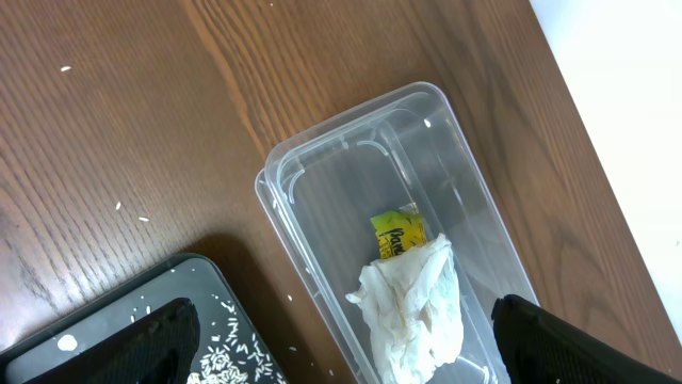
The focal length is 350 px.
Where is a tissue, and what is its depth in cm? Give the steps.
Position in the image: (406, 298)
Endpoints: (371, 333), (458, 298)
Apparent size = √((458 - 371)² + (333 - 298)²) = 94 px
True size ≈ 8.6 cm
Distance from the camera = focal length · true size / apparent size = 350 · 8.6 / 94 = 32.0 cm
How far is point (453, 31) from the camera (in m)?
0.368
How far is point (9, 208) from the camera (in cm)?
25.7
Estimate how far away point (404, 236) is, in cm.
31.2
